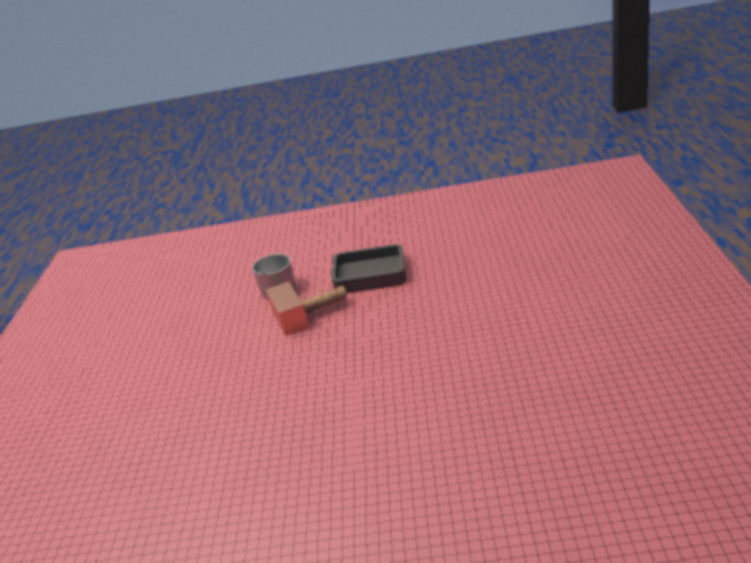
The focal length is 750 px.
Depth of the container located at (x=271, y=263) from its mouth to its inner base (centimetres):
4.4 cm
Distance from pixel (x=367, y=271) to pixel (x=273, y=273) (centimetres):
13.8 cm
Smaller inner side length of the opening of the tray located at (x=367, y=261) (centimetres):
7.1 cm
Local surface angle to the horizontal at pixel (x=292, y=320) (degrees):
90 degrees
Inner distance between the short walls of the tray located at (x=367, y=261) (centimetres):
9.4 cm
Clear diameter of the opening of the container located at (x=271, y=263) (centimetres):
5.4 cm
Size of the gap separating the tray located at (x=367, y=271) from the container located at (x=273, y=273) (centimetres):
5.6 cm
